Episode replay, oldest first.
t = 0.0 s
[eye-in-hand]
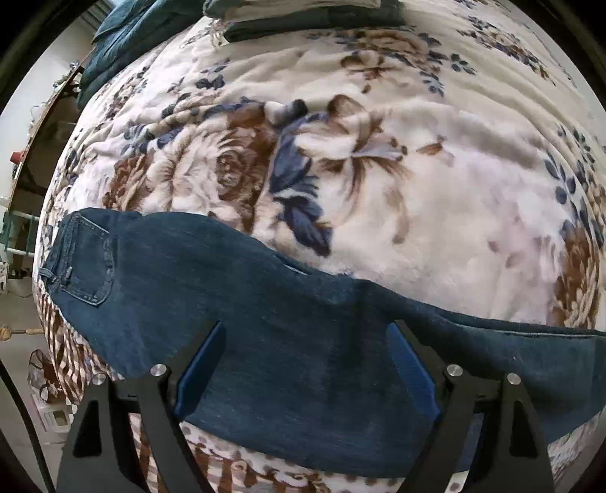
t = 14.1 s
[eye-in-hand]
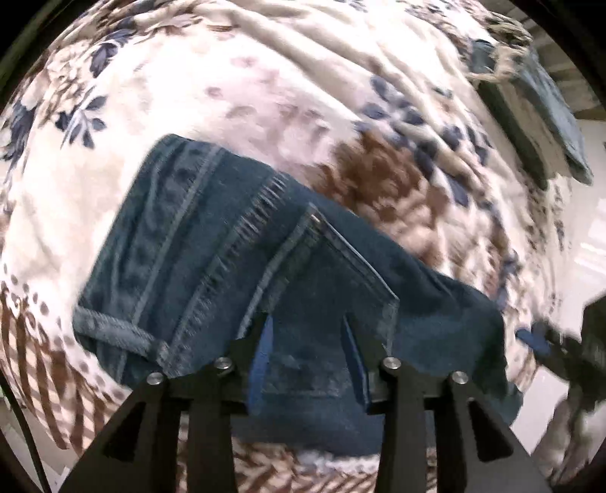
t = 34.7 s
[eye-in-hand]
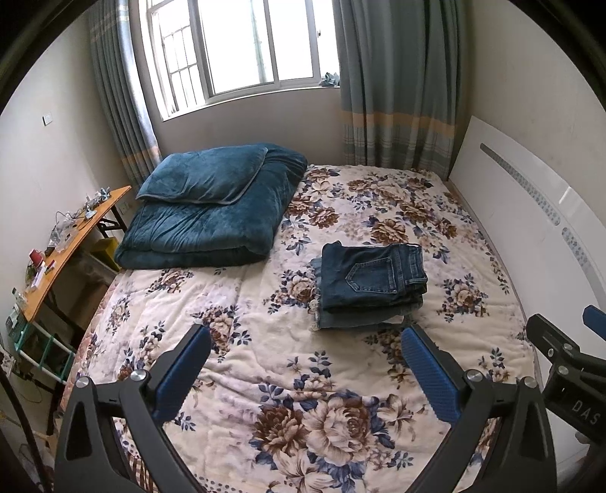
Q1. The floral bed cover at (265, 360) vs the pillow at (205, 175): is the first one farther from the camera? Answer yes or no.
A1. No.

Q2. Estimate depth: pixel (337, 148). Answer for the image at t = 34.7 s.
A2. 1.501 m.

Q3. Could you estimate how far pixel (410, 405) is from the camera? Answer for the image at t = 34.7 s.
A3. 0.459 m.

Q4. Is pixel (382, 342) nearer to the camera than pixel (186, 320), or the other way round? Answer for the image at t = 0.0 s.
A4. Pixel (382, 342).

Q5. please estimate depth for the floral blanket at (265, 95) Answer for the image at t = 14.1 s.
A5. 0.139 m.

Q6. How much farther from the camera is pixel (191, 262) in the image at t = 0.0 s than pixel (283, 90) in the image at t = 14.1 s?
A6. 0.029 m.

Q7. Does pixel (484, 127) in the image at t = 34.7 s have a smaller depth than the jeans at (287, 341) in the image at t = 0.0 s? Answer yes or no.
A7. No.

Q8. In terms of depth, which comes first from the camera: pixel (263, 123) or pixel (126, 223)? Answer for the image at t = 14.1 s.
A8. Pixel (126, 223).

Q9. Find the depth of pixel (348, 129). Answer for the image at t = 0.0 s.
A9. 0.176 m.

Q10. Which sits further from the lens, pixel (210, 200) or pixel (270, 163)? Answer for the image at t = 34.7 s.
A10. Pixel (270, 163).

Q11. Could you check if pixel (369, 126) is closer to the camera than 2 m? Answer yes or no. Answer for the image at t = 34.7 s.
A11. Yes.

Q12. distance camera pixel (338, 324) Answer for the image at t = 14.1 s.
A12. 0.134 m.

